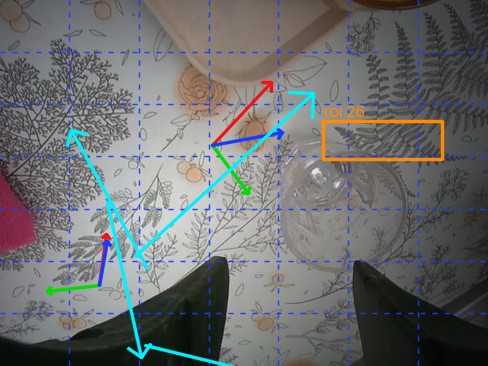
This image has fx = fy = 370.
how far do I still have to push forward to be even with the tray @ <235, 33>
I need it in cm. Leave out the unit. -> 12.5
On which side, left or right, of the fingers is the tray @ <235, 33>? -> left
